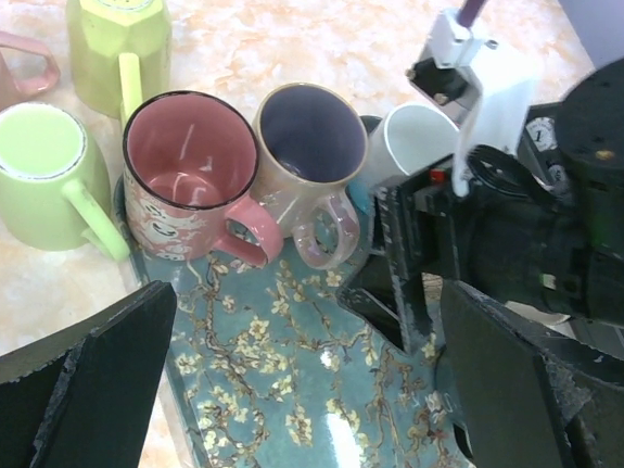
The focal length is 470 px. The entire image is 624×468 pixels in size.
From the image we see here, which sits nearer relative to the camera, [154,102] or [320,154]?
[154,102]

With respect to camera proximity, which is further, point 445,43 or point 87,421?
point 445,43

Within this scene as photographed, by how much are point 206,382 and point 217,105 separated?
211 mm

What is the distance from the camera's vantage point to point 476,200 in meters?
0.237

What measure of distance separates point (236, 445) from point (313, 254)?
0.542 feet

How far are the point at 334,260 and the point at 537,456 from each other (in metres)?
0.277

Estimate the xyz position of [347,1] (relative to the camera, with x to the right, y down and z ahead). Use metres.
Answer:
(0.044, -0.286, 0.576)

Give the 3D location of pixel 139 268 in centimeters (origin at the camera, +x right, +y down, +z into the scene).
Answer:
(-13.9, 2.8, 37.7)

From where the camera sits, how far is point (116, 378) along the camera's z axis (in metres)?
0.104

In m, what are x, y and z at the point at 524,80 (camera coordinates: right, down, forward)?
(0.098, -0.070, 0.215)

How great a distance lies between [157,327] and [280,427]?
27.6 centimetres

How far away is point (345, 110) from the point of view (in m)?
0.361

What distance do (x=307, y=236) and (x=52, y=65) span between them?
254 mm

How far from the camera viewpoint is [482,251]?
23.0 centimetres

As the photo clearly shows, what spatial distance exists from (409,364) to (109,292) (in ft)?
0.884

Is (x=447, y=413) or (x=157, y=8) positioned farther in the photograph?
(x=447, y=413)

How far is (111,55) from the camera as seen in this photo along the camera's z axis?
350 mm

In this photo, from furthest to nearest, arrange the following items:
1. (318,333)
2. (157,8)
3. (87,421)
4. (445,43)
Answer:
(318,333) → (157,8) → (445,43) → (87,421)

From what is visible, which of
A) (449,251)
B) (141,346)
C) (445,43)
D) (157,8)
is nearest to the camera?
(141,346)

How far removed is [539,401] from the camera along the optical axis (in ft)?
0.287

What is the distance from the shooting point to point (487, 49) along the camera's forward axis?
216 mm

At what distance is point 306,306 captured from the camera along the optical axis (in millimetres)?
417

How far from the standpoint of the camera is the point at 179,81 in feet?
1.492
